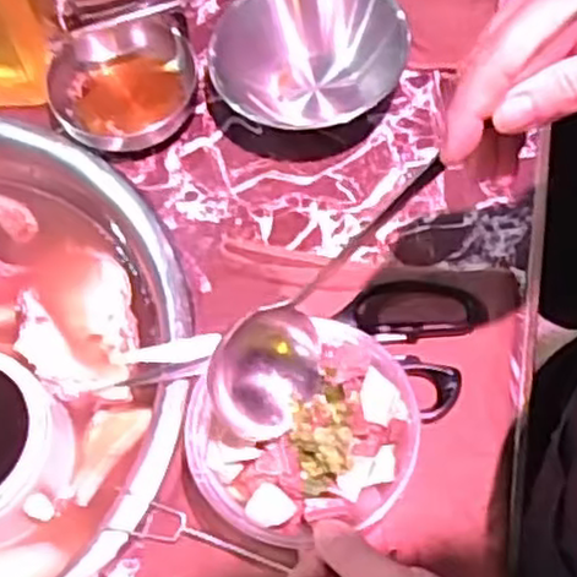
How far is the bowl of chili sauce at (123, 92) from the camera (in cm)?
67.8
